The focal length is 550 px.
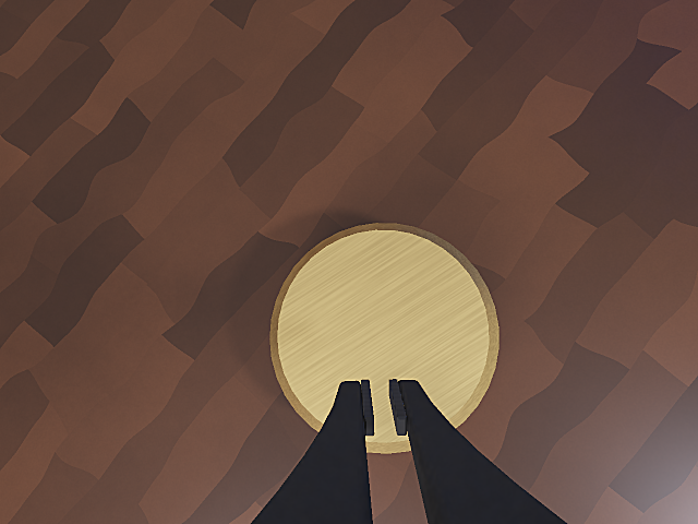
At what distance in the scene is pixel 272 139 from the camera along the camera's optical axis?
26.1 cm

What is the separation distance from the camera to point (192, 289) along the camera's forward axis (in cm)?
24.9

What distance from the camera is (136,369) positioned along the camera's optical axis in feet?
0.801

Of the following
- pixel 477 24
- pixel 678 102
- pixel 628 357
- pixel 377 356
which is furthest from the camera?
pixel 477 24

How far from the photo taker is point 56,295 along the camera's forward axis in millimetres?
257

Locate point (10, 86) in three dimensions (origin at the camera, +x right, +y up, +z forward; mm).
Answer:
(-177, 92, 287)

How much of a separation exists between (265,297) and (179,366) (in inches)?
1.90

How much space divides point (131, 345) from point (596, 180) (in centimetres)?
21.7

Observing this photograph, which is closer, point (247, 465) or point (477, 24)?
point (247, 465)

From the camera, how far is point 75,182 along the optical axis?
26.9cm

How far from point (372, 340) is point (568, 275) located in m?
0.092

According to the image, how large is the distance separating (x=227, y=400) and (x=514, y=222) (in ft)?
0.478

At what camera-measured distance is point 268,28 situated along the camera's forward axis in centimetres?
27.4

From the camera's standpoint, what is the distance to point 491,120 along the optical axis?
0.249 meters

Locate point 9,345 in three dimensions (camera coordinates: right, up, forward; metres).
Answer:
(-0.158, -0.039, 0.255)

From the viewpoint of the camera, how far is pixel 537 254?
0.233 metres
